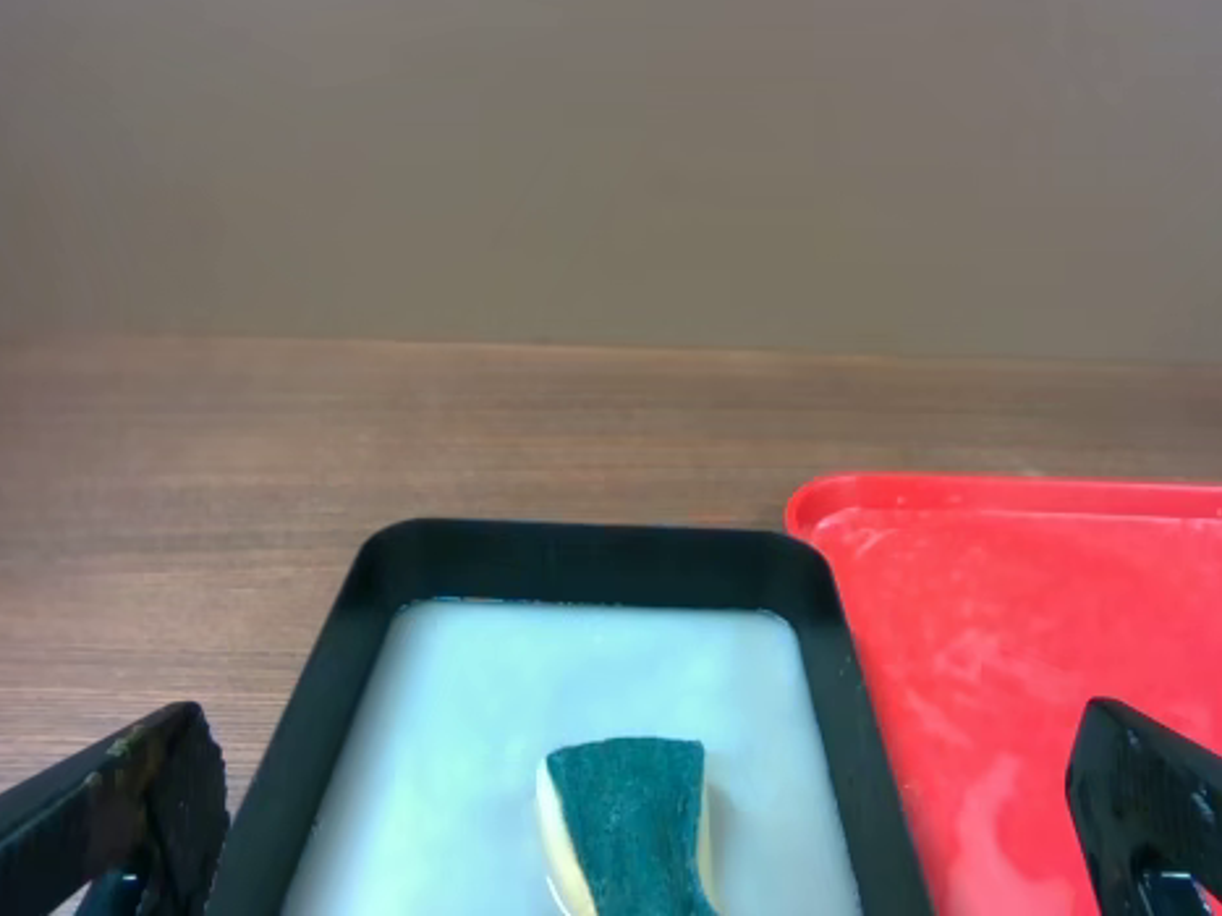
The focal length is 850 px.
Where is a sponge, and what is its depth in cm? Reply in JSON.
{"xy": [621, 786], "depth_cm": 25.1}
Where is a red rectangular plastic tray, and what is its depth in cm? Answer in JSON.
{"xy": [1207, 603], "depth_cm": 38.6}
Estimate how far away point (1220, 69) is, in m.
0.529
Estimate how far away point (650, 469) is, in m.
0.468
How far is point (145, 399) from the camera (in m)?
0.511
